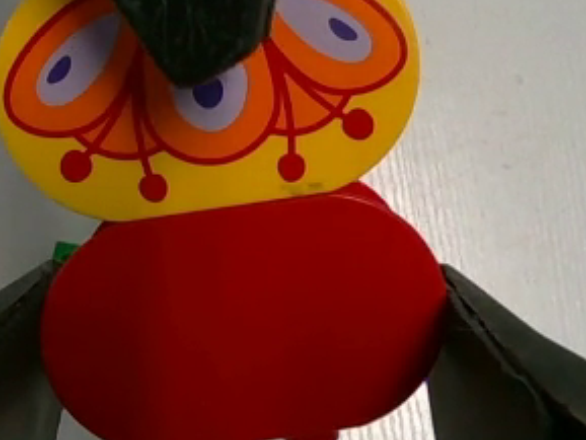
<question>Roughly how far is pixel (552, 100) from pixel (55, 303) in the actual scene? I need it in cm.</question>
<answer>About 28.5cm</answer>
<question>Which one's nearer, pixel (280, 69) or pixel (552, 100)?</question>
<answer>Pixel (280, 69)</answer>
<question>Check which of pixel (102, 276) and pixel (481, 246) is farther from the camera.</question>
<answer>Pixel (481, 246)</answer>
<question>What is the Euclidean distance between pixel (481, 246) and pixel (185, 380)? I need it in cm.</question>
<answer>About 23.3cm</answer>
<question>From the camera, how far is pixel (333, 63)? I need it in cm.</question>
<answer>About 11.6cm</answer>
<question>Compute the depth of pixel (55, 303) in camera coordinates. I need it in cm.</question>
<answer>About 12.1cm</answer>
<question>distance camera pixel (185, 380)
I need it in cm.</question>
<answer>About 12.4cm</answer>
